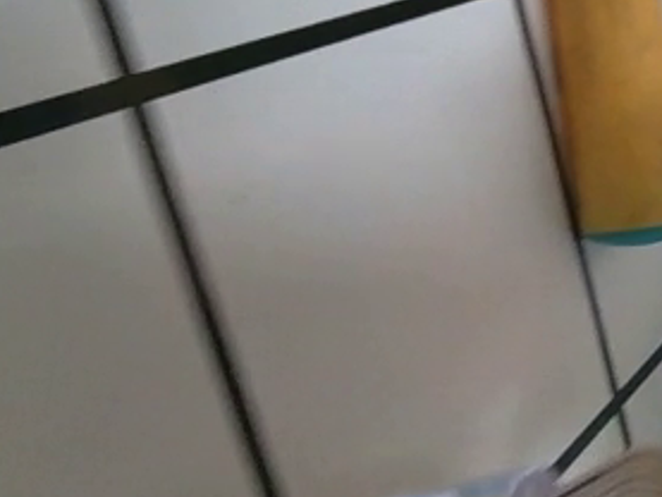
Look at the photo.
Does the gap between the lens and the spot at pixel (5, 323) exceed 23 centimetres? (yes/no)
no
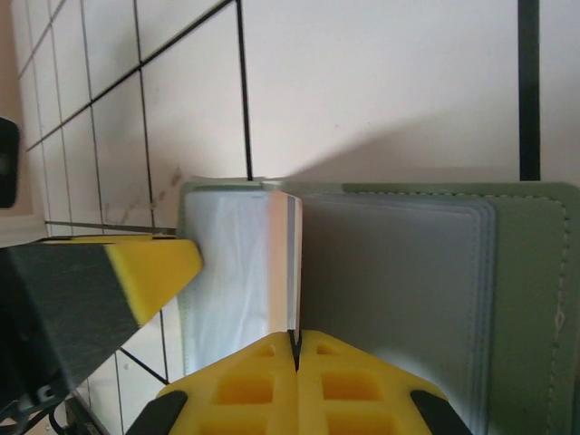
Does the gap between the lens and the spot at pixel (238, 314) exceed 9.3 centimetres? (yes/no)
yes
